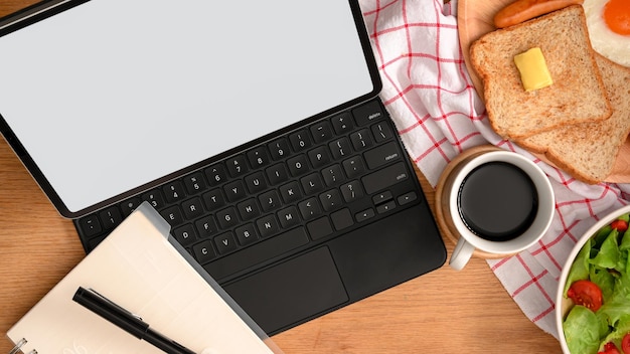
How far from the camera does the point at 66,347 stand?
2.39 ft

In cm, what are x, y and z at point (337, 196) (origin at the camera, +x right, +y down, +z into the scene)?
(3, 2, 77)

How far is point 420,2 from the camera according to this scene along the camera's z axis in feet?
2.51

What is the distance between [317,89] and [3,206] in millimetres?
405

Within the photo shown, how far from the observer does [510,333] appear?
81cm

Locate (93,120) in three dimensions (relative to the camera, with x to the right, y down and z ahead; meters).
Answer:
(-0.24, -0.06, 0.70)

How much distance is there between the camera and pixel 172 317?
0.73 m

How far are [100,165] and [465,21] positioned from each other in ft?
1.49

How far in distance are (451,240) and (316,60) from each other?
0.28 meters

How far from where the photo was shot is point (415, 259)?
0.79 meters

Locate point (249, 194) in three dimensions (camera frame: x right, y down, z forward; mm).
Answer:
(-78, 21, 768)

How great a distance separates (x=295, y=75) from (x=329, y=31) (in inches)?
2.5

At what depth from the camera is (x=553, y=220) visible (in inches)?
31.6

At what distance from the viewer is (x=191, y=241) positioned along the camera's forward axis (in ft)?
2.52

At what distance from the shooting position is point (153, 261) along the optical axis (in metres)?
0.73

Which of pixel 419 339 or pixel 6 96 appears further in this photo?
pixel 419 339

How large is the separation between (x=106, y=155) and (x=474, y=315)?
48cm

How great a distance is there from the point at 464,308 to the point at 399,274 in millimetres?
100

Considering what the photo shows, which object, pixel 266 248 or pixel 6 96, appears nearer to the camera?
pixel 6 96

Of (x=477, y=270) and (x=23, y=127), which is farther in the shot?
(x=477, y=270)

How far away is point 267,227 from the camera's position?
0.77 m
